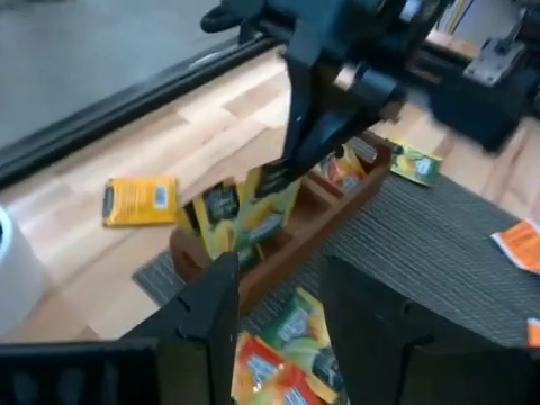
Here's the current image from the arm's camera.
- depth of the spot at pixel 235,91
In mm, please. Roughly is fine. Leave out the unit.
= 534
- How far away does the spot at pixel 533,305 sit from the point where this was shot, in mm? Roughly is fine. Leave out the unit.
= 362
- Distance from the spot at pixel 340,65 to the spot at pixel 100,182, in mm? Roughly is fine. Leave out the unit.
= 292
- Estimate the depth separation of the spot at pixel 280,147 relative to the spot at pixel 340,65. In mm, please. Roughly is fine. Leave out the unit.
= 252
